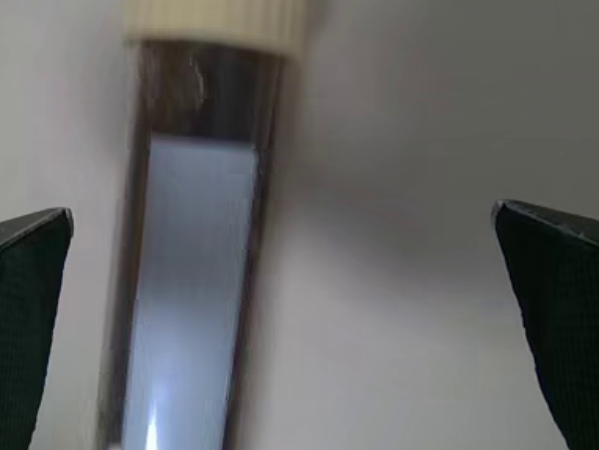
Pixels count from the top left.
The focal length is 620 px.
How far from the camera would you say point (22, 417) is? approx. 77 millimetres
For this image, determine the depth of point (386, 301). approx. 119 millimetres
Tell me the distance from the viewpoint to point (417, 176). approx. 122 millimetres
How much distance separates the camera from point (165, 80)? approx. 106 millimetres
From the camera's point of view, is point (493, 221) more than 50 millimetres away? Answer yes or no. yes
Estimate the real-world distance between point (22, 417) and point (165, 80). approx. 59 millimetres
